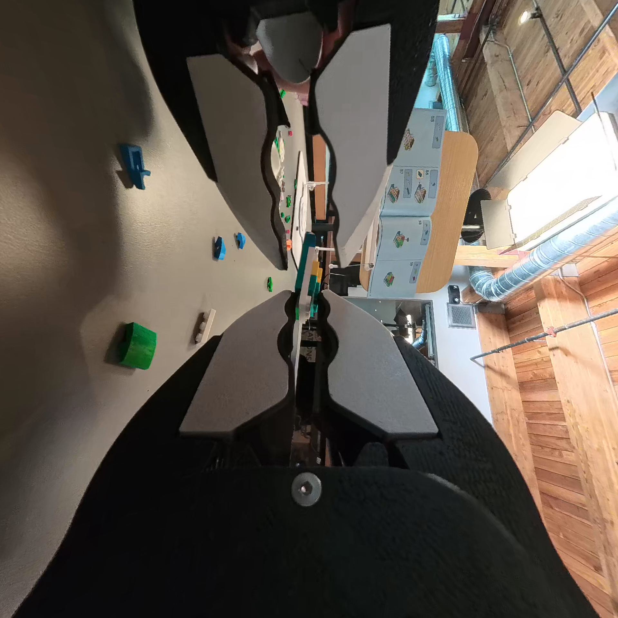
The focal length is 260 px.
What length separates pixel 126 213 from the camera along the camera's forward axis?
4.13 inches

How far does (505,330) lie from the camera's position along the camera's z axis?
12.705 feet

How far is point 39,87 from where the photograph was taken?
0.07 metres

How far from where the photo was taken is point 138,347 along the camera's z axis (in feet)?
0.36

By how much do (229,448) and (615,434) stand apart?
368.0cm

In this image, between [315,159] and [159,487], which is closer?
[159,487]

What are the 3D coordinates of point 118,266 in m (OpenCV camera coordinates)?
(-0.076, -0.017, 0.103)

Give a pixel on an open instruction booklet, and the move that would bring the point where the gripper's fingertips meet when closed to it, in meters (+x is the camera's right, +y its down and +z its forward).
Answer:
(404, 214), offset (0.206, -0.194, 0.415)

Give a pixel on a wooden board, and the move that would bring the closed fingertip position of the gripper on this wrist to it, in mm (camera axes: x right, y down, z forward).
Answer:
(448, 214), offset (313, -203, 440)

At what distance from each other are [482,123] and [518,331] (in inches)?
152.67

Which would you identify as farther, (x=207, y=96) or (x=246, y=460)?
(x=207, y=96)

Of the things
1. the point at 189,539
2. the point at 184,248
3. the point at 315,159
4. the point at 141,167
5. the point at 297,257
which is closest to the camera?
the point at 189,539

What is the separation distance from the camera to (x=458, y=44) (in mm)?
4811

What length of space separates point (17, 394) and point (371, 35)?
151 mm

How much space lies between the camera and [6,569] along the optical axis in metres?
0.07

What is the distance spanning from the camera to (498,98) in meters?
3.90

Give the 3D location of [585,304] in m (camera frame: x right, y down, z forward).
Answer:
(2.881, -0.049, 2.704)

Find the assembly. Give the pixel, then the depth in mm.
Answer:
(306, 267), 125 mm

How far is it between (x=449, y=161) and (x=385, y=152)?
0.57 meters

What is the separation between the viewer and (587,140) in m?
0.58
